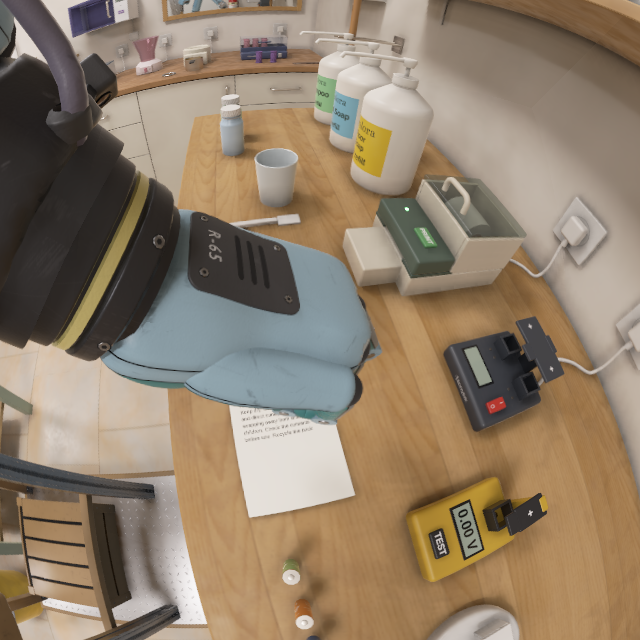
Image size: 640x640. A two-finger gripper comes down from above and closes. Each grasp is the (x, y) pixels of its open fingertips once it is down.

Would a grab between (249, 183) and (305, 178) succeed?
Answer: Yes

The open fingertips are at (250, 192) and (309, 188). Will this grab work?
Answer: No

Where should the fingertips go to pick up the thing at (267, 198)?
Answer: [[250, 181], [301, 180]]

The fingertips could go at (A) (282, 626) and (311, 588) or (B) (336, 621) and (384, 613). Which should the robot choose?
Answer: A

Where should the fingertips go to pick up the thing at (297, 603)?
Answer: [[282, 612], [322, 608]]

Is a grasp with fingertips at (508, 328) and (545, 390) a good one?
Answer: Yes

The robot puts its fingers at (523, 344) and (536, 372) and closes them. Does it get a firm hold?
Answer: No

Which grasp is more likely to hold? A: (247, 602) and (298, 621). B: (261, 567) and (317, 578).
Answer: B

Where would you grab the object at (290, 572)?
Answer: [[270, 567], [310, 569]]

